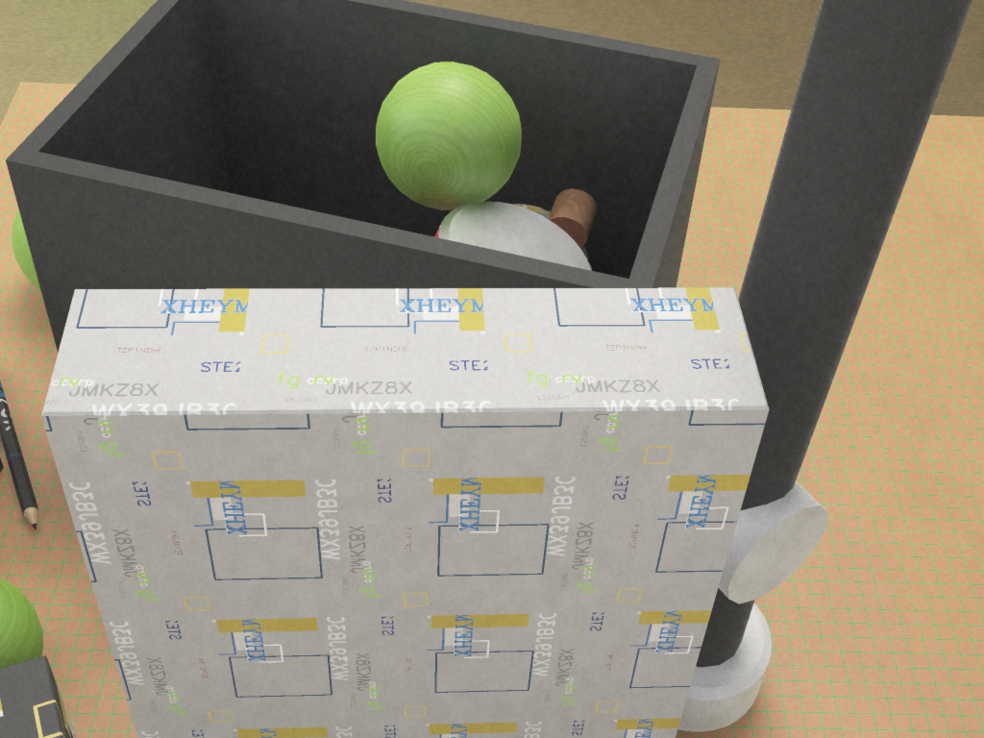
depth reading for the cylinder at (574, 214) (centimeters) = 70.1
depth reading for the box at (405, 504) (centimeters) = 38.8
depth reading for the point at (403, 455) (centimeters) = 37.3
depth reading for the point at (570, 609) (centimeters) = 43.2
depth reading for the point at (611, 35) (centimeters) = 228.7
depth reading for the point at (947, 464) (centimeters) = 71.0
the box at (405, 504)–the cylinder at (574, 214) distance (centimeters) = 34.4
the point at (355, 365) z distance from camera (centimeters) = 37.1
